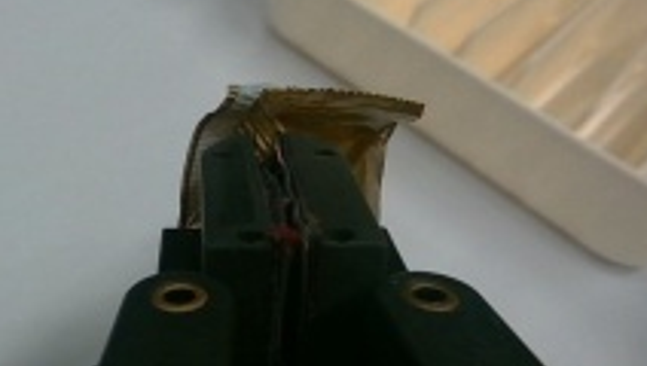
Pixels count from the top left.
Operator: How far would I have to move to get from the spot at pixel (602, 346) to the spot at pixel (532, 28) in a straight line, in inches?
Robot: Approximately 5.9in.
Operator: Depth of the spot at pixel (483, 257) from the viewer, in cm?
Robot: Maybe 28.6cm.
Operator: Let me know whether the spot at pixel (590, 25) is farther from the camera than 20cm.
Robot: yes
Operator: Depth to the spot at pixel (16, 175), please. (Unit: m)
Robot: Approximately 0.250m.
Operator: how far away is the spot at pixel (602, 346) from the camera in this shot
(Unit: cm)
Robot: Somewhere near 27.3cm.
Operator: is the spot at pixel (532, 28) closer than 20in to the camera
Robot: yes
